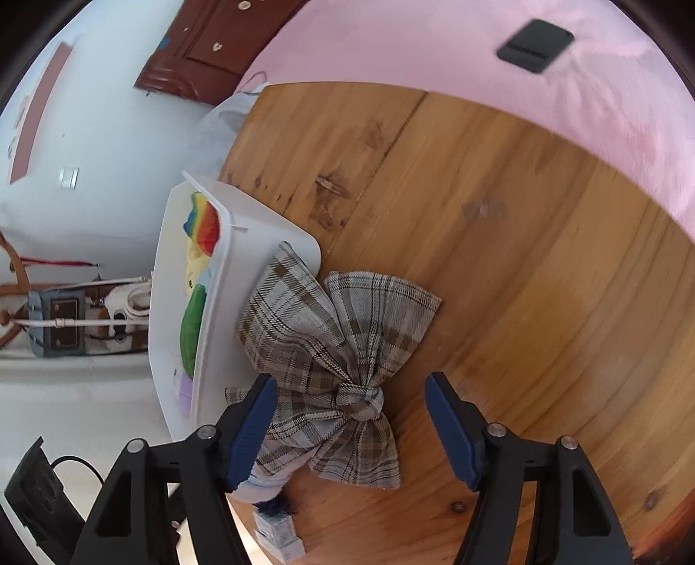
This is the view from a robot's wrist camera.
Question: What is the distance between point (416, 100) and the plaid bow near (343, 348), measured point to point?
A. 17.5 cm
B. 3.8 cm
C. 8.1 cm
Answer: A.

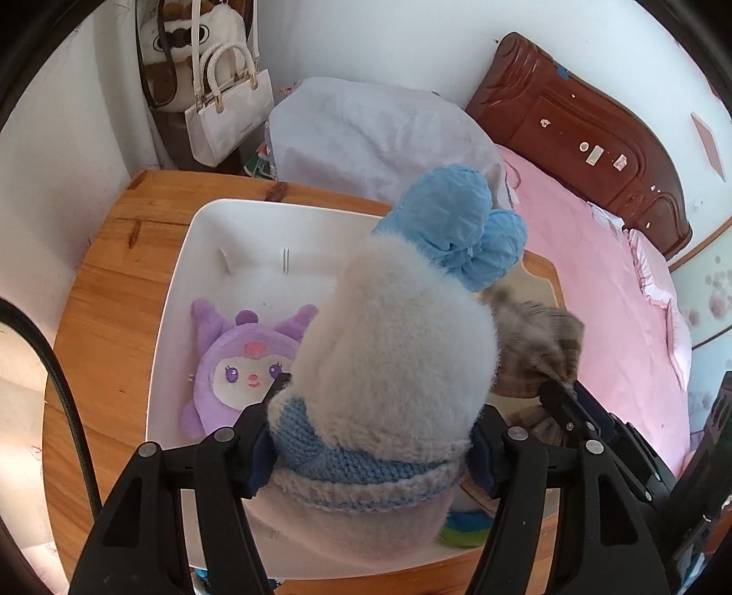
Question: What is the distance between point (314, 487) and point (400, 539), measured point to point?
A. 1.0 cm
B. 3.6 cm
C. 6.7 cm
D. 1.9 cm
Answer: B.

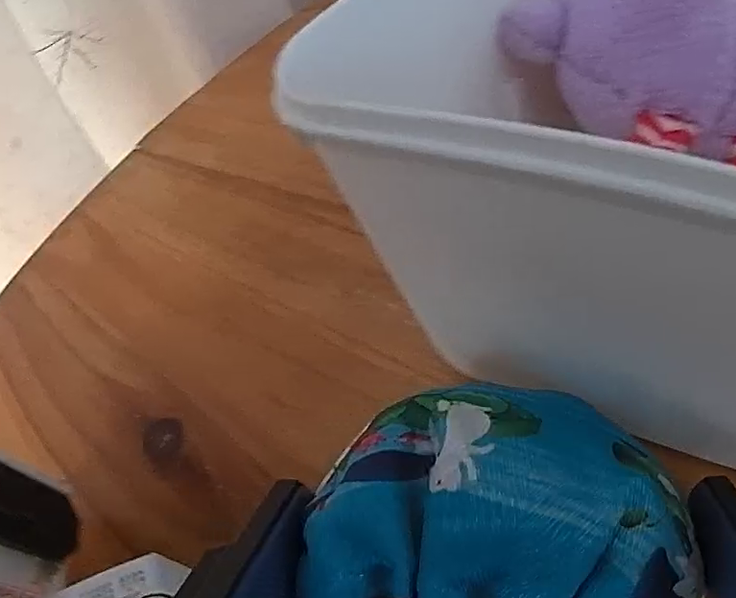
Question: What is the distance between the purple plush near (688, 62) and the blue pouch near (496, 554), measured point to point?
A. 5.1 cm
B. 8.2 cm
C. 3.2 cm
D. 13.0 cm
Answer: D.

